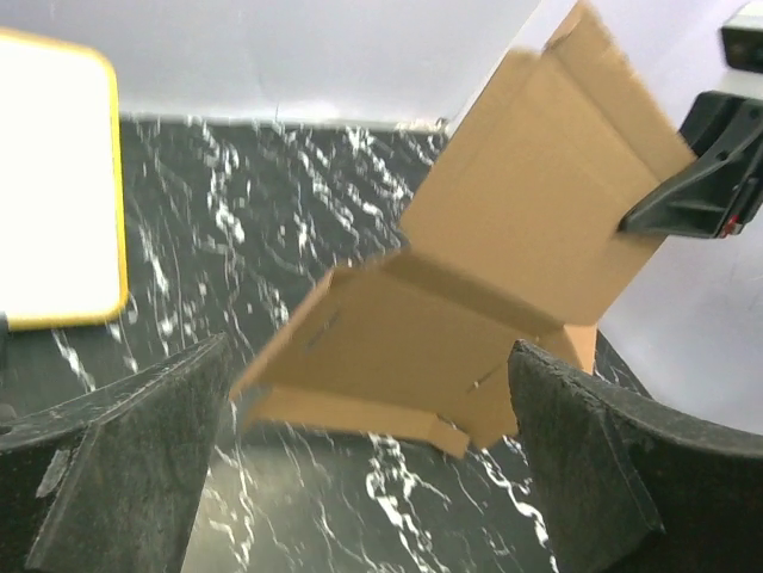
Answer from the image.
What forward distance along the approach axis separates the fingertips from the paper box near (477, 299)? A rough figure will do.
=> 14 centimetres
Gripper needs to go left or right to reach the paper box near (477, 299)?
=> Right
